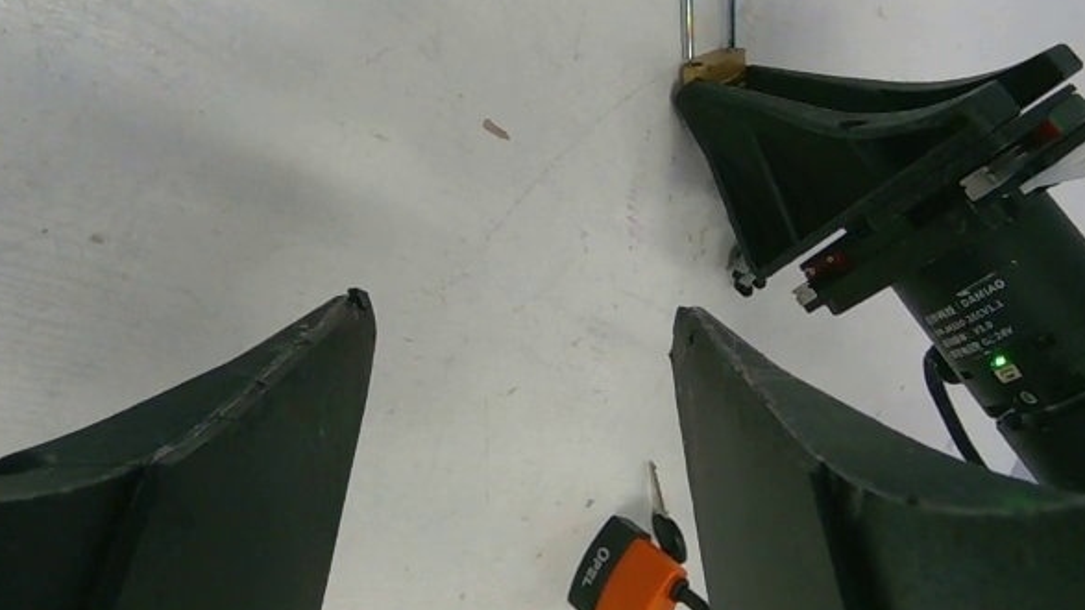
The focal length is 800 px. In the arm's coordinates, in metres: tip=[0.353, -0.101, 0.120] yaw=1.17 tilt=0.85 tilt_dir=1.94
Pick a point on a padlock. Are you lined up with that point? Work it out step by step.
Padlock: pixel (629, 590)
Where the gripper would land, going straight down: (287, 184)
Offset right in the picture ≈ 0.124 m
Offset up in the picture ≈ -0.203 m
Picture right, in the arm's axes = (cos(yaw), sin(yaw)) = (cos(1.17), sin(1.17)) = (0.390, 0.921)
Picture up, in the arm's axes = (-sin(yaw), cos(yaw)) = (-0.921, 0.390)
Move = offset right * picture right + offset up * picture up = 0.124 * (0.390, 0.921) + (-0.203) * (-0.921, 0.390) = (0.235, 0.035) m
Goal = tip + move = (0.353, -0.101) + (0.235, 0.035) = (0.588, -0.066) m
Distance to move = sqrt(0.235^2 + 0.035^2) = 0.238 m
Lined up (within 0.02 m)? 0.238 >= 0.02, so no
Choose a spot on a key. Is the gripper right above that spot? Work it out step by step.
Key: pixel (668, 531)
Where the gripper would land, going straight down: (287, 184)
Offset right in the picture ≈ 0.167 m
Offset up in the picture ≈ -0.205 m
Picture right, in the arm's axes = (cos(yaw), sin(yaw)) = (cos(1.17), sin(1.17)) = (0.390, 0.921)
Picture up, in the arm's axes = (-sin(yaw), cos(yaw)) = (-0.921, 0.390)
Move = offset right * picture right + offset up * picture up = 0.167 * (0.390, 0.921) + (-0.205) * (-0.921, 0.390) = (0.254, 0.074) m
Goal = tip + move = (0.353, -0.101) + (0.254, 0.074) = (0.607, -0.027) m
Distance to move = sqrt(0.254^2 + 0.074^2) = 0.265 m
Lined up (within 0.02 m)? 0.265 >= 0.02, so no
